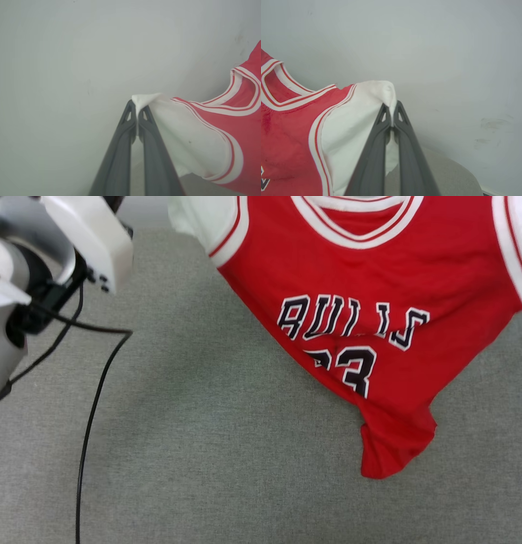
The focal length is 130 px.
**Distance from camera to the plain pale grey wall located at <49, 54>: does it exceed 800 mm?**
no

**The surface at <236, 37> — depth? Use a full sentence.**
Measured from the camera, the surface at <236, 37> is 500 mm away.

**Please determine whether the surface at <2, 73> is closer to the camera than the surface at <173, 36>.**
yes

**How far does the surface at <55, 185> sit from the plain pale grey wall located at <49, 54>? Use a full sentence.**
The 3D distance between the plain pale grey wall located at <49, 54> and the surface at <55, 185> comes to 468 mm.

